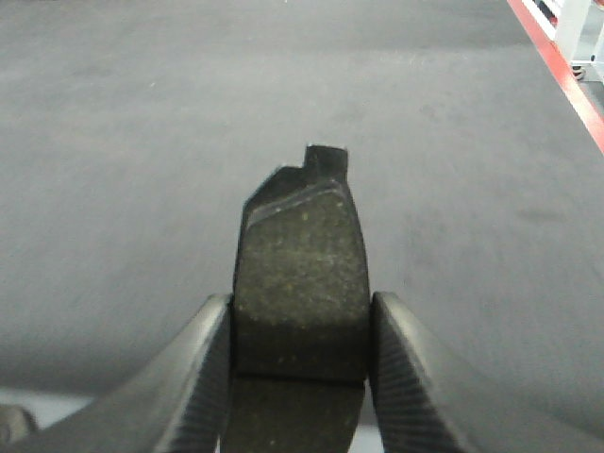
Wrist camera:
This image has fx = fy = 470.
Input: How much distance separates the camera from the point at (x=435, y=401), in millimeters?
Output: The camera is 73 millimeters from the point at (x=435, y=401).
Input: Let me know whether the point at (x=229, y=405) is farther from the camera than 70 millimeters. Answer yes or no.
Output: yes
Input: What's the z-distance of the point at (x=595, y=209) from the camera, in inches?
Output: It's about 18.2 inches away.
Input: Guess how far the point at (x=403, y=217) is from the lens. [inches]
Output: Looks like 18.2 inches.
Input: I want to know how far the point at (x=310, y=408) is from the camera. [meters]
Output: 0.117 meters or so.
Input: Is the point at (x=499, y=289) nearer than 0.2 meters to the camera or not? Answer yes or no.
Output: no
